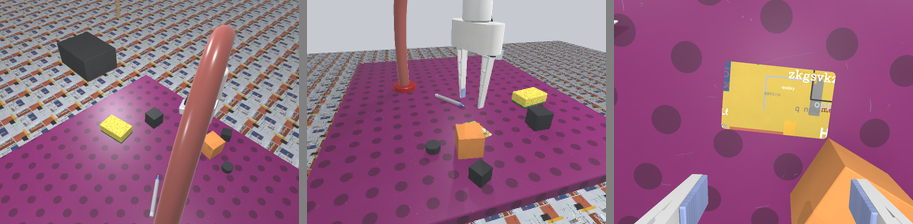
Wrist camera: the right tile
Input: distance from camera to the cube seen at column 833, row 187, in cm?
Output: 14.6
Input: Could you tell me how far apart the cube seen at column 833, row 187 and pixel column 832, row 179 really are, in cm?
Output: 0.6
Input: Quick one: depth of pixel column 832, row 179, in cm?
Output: 15.0
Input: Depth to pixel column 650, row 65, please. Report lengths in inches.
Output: 7.9
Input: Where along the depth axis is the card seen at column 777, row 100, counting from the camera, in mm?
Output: 197
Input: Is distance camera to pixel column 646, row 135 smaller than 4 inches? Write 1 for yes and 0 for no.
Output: 0
